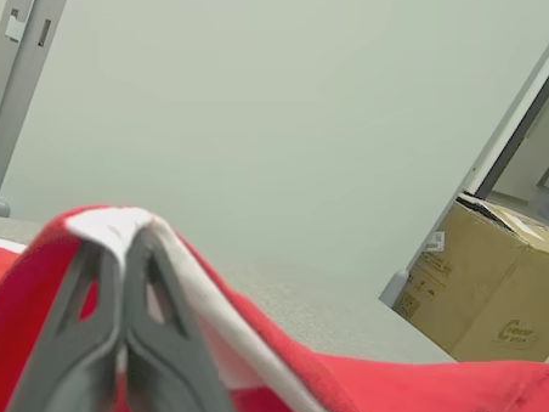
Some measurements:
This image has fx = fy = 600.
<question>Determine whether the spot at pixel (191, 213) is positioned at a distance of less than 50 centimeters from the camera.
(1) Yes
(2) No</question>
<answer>2</answer>
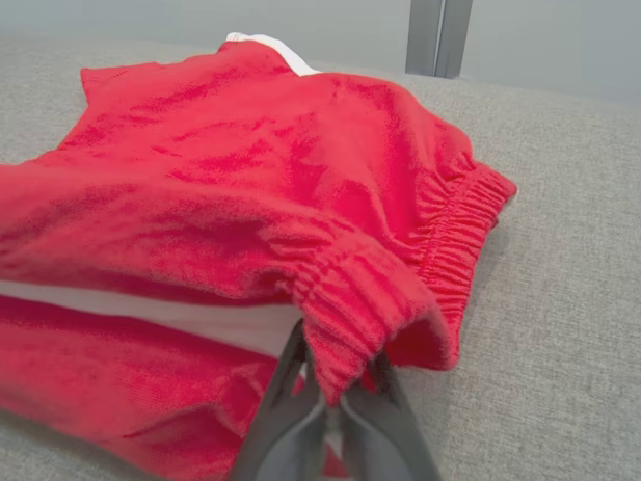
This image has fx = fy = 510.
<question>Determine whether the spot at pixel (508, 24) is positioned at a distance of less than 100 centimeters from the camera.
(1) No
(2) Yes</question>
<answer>2</answer>
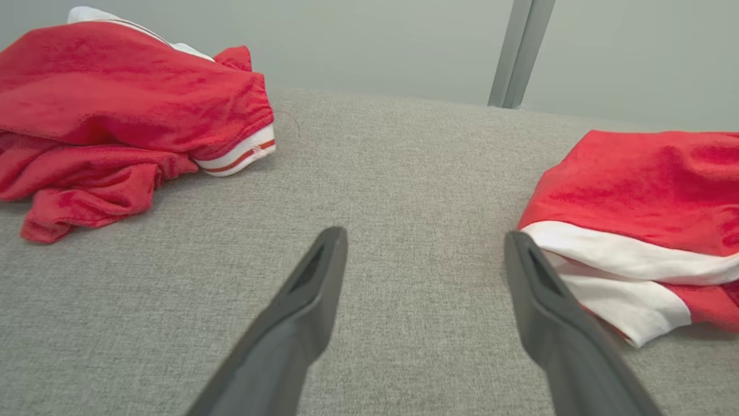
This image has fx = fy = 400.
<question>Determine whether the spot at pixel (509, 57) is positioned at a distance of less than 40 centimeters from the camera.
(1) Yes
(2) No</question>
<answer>2</answer>
